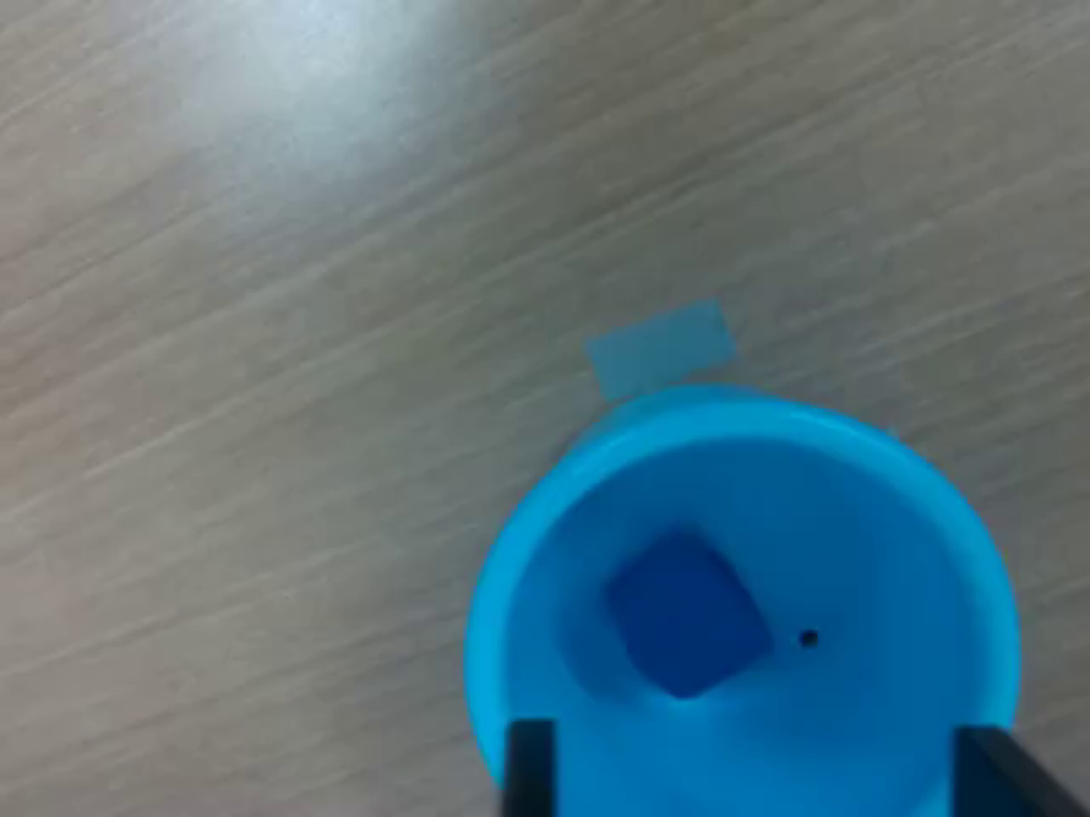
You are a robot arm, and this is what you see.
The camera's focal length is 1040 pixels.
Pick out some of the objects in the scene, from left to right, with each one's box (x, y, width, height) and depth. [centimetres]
- blue bowl: [465, 386, 555, 431], 25.6 cm
- blue tape piece: [588, 300, 146, 100], 25.3 cm
- blue cube: [605, 531, 167, 167], 25.8 cm

